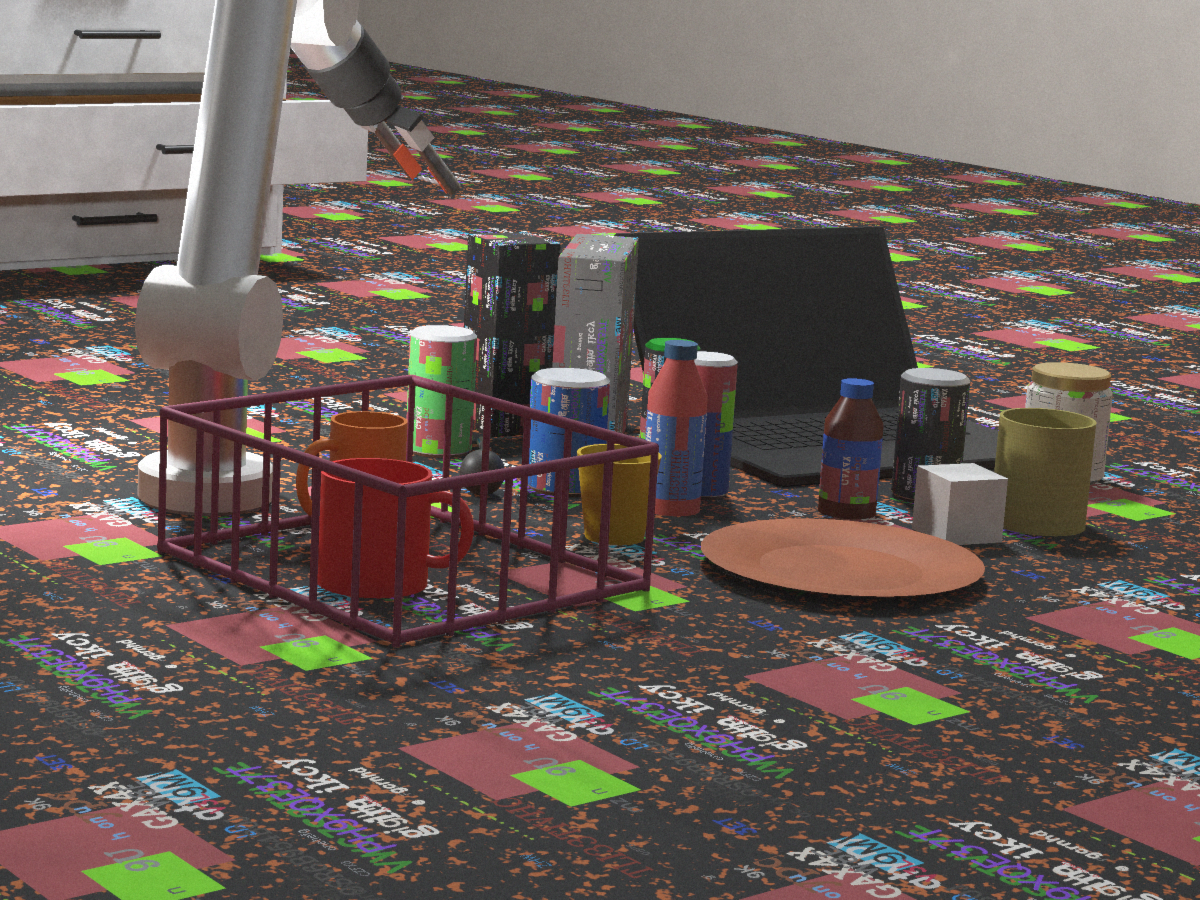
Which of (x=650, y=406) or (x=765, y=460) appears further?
(x=765, y=460)

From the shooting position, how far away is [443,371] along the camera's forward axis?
8.216 ft

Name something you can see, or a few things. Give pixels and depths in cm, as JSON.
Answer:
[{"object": "laptop", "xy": [787, 333], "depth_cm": 279.5}, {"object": "bottle", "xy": [678, 429], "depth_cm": 234.1}]

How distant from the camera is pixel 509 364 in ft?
8.594

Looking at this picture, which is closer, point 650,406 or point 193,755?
point 193,755

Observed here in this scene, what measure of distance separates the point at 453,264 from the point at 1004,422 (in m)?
1.453

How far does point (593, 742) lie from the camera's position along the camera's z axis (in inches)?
68.92

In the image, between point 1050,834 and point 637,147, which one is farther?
point 637,147

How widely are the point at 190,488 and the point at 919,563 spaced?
0.641 metres

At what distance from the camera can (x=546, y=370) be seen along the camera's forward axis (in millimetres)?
2427

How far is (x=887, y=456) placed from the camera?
2596mm

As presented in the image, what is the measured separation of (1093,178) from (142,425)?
2.922 metres

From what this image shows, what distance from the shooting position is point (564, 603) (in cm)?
204.6

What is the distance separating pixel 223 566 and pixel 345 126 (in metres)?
1.457

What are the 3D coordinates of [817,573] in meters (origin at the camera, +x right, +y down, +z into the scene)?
(0.185, 0.105, 2.184)

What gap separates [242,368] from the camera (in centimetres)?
224.4

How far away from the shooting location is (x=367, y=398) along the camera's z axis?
226.4cm

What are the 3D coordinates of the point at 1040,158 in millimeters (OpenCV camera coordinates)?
(889, -588, 5183)
